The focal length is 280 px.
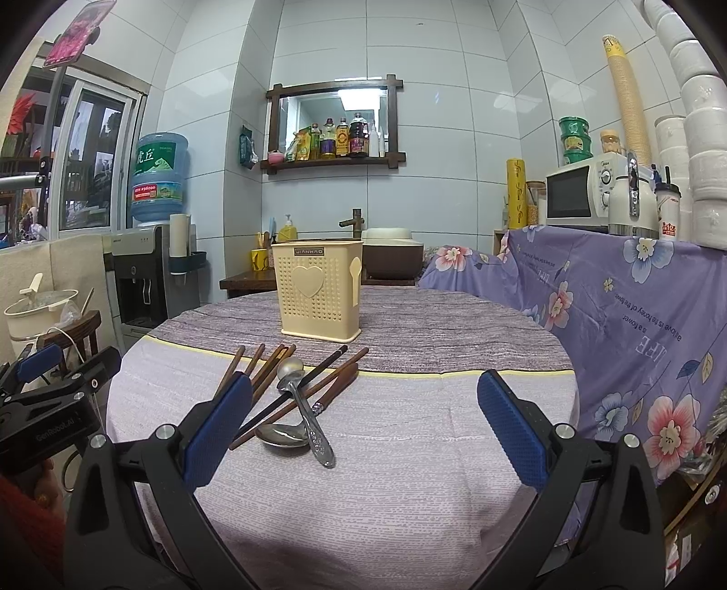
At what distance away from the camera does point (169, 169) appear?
86.7cm

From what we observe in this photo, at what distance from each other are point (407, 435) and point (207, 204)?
1.234 m

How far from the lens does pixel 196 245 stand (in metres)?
1.102

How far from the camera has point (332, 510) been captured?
0.140 m

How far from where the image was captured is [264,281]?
105.2 centimetres

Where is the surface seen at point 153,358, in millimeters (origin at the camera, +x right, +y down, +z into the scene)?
(-332, 104, 338)

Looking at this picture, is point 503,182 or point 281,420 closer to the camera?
point 281,420

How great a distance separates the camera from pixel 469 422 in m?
0.229

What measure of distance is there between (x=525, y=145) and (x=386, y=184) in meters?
0.842

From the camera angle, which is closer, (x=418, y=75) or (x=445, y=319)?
(x=445, y=319)

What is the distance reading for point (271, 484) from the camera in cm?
15.9

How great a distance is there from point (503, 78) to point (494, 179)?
0.726m

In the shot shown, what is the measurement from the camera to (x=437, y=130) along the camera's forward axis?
1.298 m

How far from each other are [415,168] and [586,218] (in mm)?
910

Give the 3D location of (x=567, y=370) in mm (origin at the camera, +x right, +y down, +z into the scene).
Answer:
(275, 105, 295)

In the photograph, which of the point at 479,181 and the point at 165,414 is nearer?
the point at 165,414

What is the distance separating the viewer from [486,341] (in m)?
0.403

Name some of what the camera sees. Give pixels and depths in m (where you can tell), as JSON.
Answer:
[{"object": "cream perforated utensil holder", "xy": [319, 290], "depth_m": 0.429}, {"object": "round table", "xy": [409, 498], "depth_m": 0.148}, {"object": "microwave", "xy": [577, 191], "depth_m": 0.746}, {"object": "flowered cloth counter", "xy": [613, 309]}, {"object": "dark chopstick", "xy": [319, 367], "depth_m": 0.345}]
